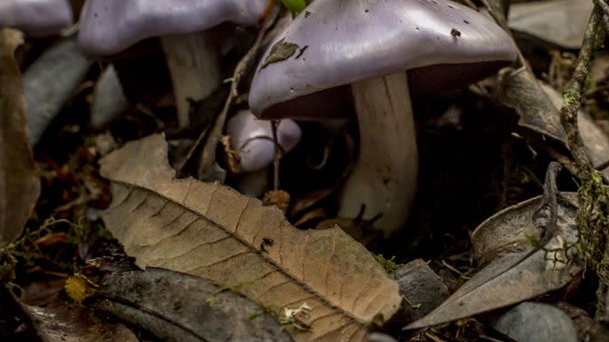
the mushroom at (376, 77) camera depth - 10.3in
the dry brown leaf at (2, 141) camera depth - 11.9in
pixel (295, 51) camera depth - 9.6in
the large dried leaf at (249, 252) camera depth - 9.2in
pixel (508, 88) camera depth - 11.0in
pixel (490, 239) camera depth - 9.6in
